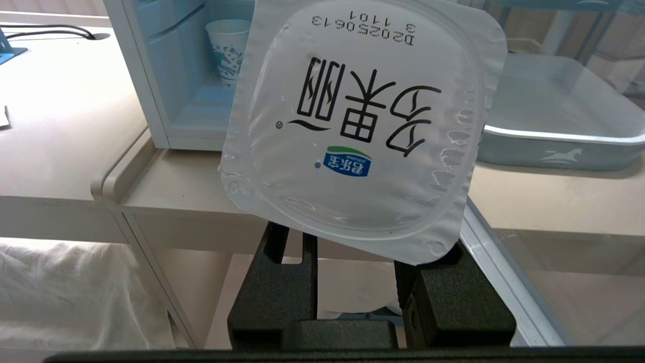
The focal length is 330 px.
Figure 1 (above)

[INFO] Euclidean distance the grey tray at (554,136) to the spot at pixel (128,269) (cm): 87
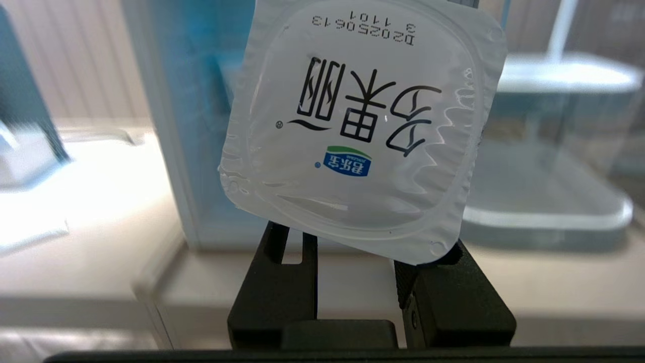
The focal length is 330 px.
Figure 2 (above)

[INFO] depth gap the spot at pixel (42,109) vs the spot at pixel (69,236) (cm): 21
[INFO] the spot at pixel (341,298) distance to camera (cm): 49
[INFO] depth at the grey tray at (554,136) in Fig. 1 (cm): 49
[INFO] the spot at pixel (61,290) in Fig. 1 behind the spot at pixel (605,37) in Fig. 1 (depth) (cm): 12
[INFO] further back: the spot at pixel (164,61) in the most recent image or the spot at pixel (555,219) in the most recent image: spot at pixel (555,219) in the most recent image
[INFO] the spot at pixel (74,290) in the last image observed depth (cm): 51
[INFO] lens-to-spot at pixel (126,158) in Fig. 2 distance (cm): 93
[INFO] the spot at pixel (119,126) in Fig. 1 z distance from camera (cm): 56
